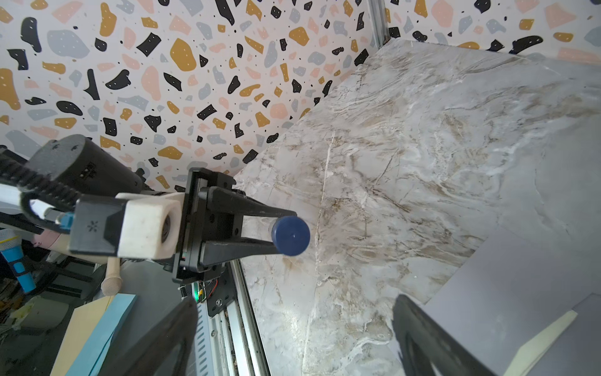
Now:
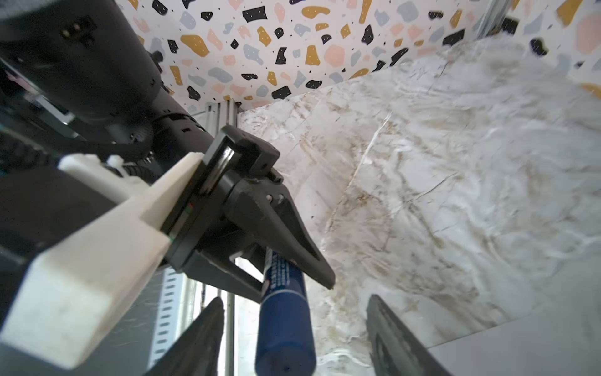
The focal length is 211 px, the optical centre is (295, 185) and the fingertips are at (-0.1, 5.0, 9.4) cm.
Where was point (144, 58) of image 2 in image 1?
[128, 172]
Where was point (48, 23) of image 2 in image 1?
[73, 173]
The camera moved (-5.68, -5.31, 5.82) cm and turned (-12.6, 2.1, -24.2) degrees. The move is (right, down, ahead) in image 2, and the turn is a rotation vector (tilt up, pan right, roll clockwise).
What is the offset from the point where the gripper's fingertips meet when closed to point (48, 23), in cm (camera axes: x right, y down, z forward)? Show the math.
Same point in image 1: (73, 173)
Lens distortion: small, but non-square pixels can throw off triangulation
Depth by eye ≈ 8.6 cm
Right of the camera ≈ -10.0 cm
Down from the camera ≈ -6.2 cm
From the fingertips = (right, down, depth) - fingertips = (-10.0, -6.2, 8.6) - (-0.1, 5.0, 9.4) = (-9.9, -11.2, -0.8) cm
Between the fingers? no
